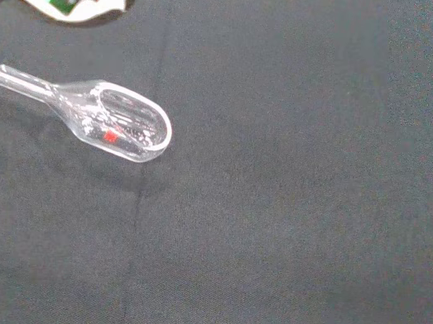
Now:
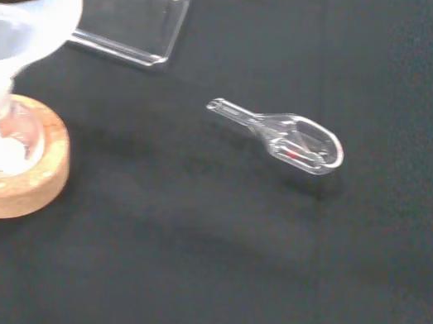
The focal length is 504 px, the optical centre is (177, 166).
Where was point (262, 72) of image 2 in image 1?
[80, 37]
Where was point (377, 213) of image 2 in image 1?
[220, 207]
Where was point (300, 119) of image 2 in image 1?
[113, 88]
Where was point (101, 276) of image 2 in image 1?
out of view
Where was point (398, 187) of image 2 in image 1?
[249, 172]
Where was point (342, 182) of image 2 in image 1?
[175, 170]
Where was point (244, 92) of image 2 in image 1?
[52, 61]
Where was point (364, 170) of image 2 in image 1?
[207, 154]
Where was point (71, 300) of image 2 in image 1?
out of view
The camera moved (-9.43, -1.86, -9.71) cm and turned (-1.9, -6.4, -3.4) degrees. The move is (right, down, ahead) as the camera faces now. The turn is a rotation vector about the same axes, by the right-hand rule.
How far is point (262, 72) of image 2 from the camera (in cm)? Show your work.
Match in image 1: (80, 37)
Lens distortion: small
Corrected for the turn = (80, 37) rotated by (1.9, 6.4, 3.4) degrees = (145, 17)
Parallax in x = 145 - 262 = -117 px
Pixels from centre = 145 - 177 = -32 px
Depth = (focal length * move right - pixels from centre * move ahead) / parallax = (504 * (-9.43) - (-32) * (-9.71)) / (-117) = (-4752.72 - 310.72) / (-117) = -5063.44 / (-117) = 43.3 cm
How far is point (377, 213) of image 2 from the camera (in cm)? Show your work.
Match in image 1: (220, 207)
Lens distortion: small
Corrected for the turn = (220, 207) rotated by (1.9, 6.4, 3.4) degrees = (275, 195)
Parallax in x = 275 - 377 = -102 px
Pixels from centre = 275 - 177 = 98 px
Depth = (focal length * move right - pixels from centre * move ahead) / parallax = (504 * (-9.43) - 98 * (-9.71)) / (-102) = (-4752.72 - (-951.58)) / (-102) = -3801.14 / (-102) = 37.3 cm
